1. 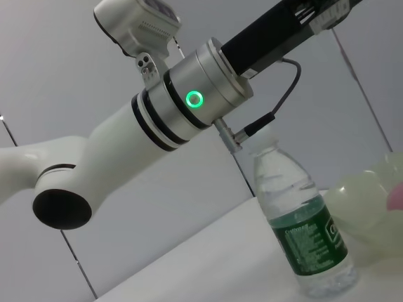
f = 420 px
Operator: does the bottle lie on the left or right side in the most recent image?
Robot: Right
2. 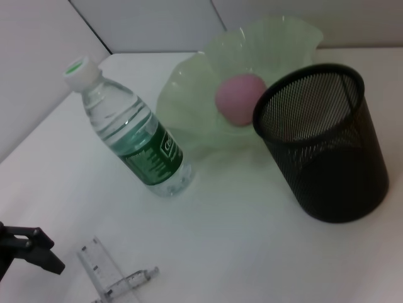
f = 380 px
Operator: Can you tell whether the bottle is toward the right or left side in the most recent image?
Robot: Left
